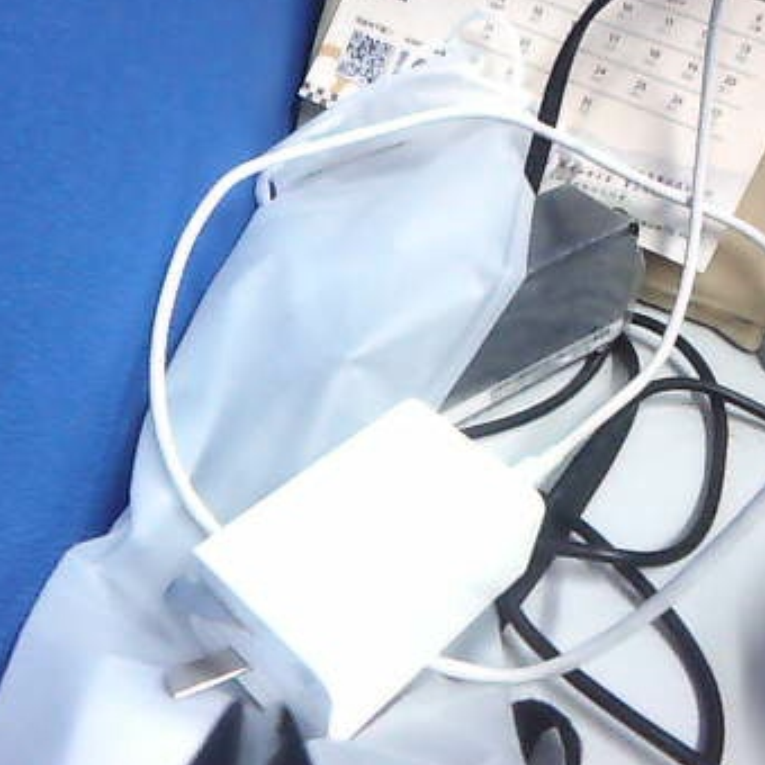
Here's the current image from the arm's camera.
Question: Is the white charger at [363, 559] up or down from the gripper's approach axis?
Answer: down

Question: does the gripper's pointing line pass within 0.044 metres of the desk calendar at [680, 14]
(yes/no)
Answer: no

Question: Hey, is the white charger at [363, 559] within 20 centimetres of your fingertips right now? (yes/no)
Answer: yes

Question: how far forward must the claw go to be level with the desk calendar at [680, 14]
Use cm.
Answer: 26.8 centimetres

